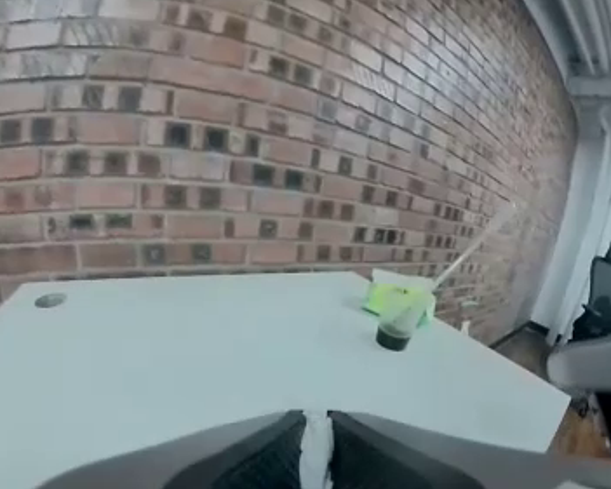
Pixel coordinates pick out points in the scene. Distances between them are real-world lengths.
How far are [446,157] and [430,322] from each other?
660mm

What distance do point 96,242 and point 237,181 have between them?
303mm

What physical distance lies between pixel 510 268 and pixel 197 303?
1.892 m

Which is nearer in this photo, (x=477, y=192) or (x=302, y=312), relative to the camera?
(x=302, y=312)

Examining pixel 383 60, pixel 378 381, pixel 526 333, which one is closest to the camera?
pixel 378 381

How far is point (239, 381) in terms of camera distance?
0.256 metres

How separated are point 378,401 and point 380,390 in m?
0.019

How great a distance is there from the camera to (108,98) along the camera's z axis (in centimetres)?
38.6

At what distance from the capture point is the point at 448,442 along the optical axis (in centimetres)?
5.8

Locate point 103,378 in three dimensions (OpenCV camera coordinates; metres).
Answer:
(-0.217, 0.135, 0.216)

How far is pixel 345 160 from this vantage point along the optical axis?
66.0 cm

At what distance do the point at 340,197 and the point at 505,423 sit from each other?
1.923ft

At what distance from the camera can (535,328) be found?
7.000 feet

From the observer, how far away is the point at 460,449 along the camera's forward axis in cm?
5.3

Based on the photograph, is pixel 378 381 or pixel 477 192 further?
pixel 477 192

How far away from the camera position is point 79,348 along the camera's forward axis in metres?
0.247

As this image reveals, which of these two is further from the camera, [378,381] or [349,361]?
[349,361]

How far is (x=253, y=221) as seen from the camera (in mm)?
580

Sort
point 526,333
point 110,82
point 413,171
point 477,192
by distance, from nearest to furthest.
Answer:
1. point 110,82
2. point 413,171
3. point 477,192
4. point 526,333

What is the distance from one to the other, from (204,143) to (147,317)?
1.113ft

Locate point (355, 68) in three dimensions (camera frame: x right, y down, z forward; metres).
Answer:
(0.123, -0.448, 0.607)

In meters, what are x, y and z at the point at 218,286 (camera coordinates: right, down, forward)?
(-0.172, 0.080, 0.498)

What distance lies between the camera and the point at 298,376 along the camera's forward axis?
0.279 m
